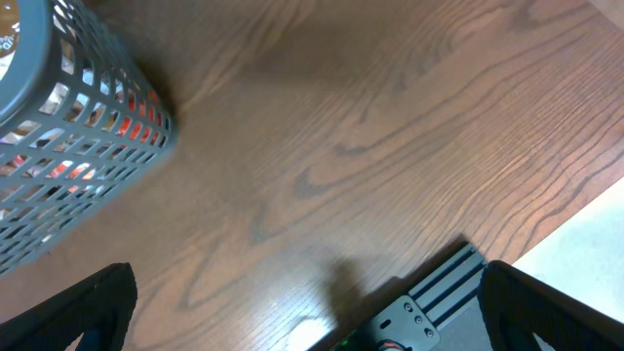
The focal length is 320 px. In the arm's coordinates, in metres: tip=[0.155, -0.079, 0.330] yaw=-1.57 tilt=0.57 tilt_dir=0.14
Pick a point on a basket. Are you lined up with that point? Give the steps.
Basket: pixel (88, 127)
Going straight down, the gripper lands at: (333, 233)
Offset right in the picture ~ -0.219 m
Offset up in the picture ~ 0.102 m
Picture right, in the arm's axes = (cos(yaw), sin(yaw)) = (cos(-1.57), sin(-1.57)) = (0.001, -1.000)
Picture up, in the arm's axes = (-sin(yaw), cos(yaw)) = (1.000, 0.001)
Move = offset right * picture right + offset up * picture up = -0.219 * (0.001, -1.000) + 0.102 * (1.000, 0.001) = (0.102, 0.219) m
Goal = tip + move = (0.155, -0.079) + (0.102, 0.219) = (0.257, 0.140) m
Distance to move = sqrt(0.102**2 + 0.219**2) = 0.242 m
Lined up (within 0.02 m)? 0.242 >= 0.02, so no
